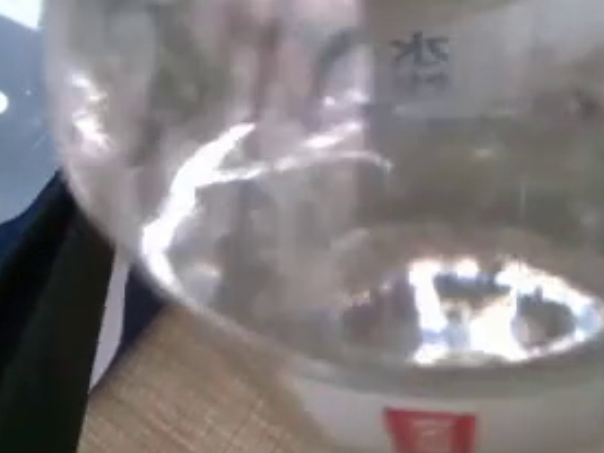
(1) i need the depth for pixel (29, 42)
A. 13.1 centimeters
B. 8.8 centimeters
C. 19.5 centimeters
D. 28.9 centimeters
Solution: C
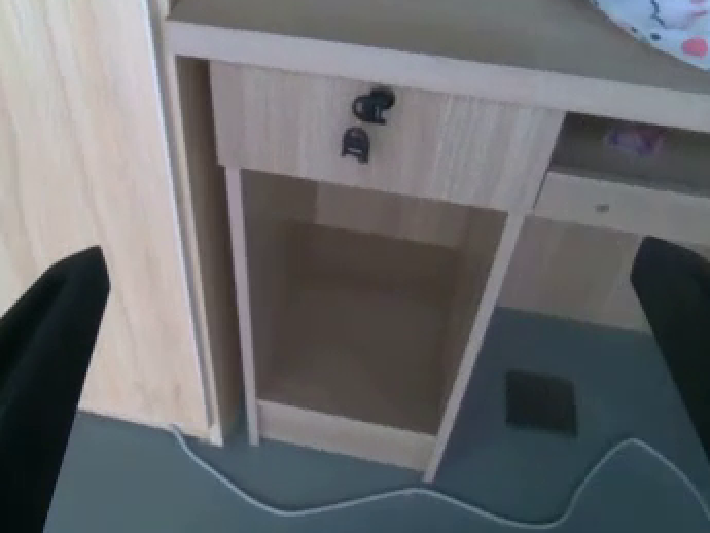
(2) i need the depth for pixel (272, 478)
A. 98.9 centimeters
B. 63.4 centimeters
Solution: A
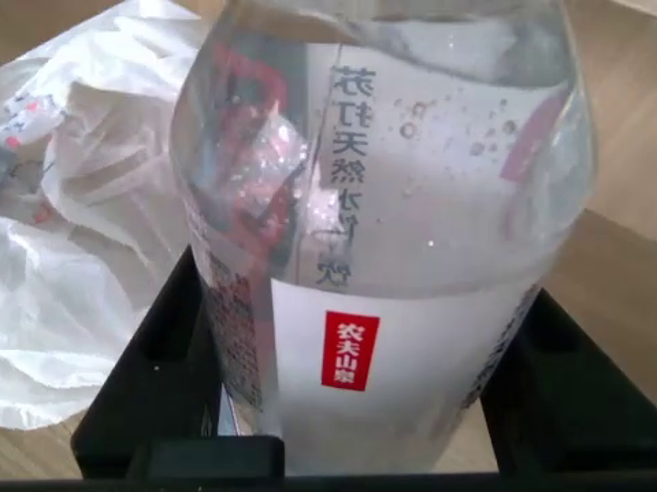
(3) i need the depth for pixel (600, 73)
A. 12.3 centimeters
B. 17.8 centimeters
C. 25.8 centimeters
D. 37.3 centimeters
Solution: D
